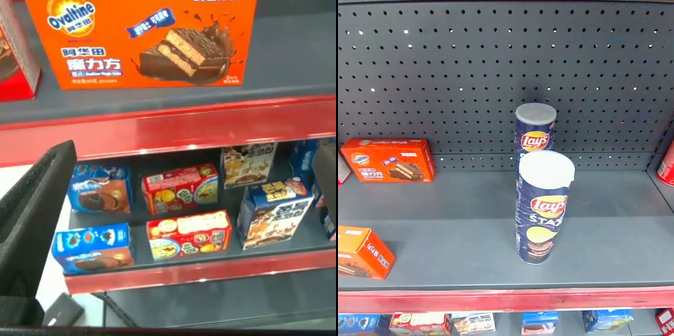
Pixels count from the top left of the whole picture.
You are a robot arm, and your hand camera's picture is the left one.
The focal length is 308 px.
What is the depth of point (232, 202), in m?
0.656
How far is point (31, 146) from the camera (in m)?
0.273
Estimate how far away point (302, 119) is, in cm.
27.9
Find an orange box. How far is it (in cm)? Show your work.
Position in the image: (142, 42)
Edges: (43, 44), (248, 44)
Apparent span = 248 − 43 = 205 px
True span ≈ 16.8 cm
Depth = focal length × true span / apparent span = 308 × 16.8 / 205 = 25.2 cm
